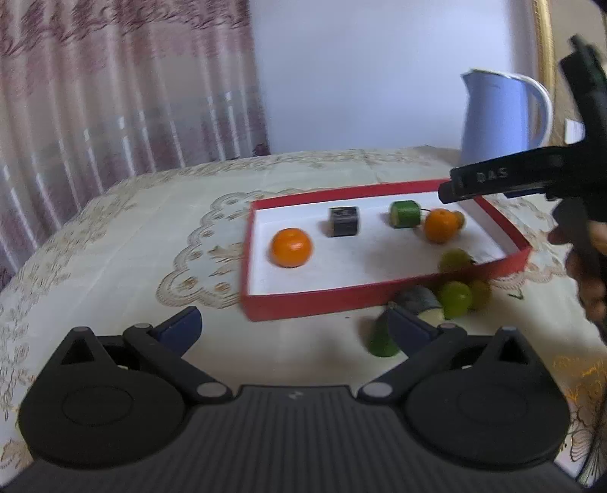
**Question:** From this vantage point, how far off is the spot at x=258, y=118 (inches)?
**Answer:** 51.2 in

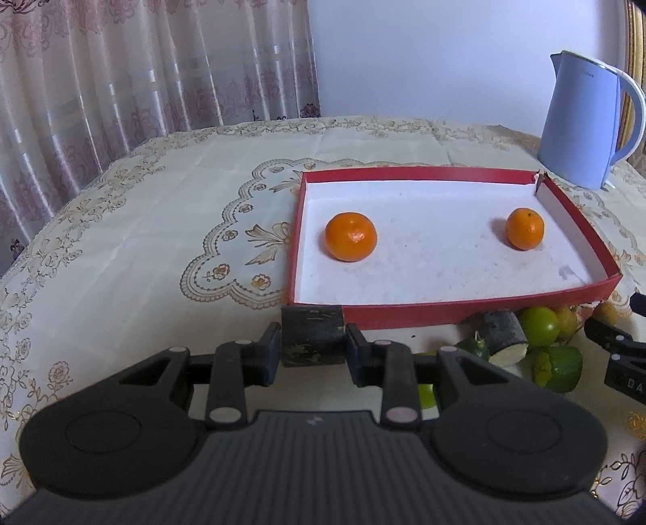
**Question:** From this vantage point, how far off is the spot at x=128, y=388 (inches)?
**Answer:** 2.4 in

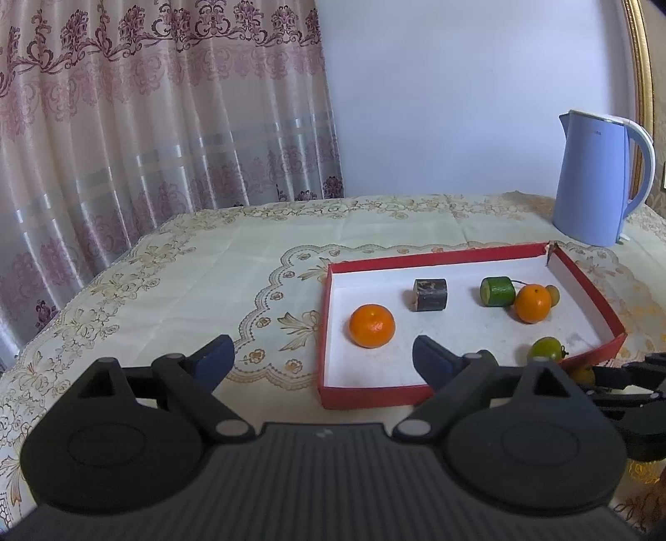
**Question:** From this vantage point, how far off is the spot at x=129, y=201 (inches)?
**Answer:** 29.4 in

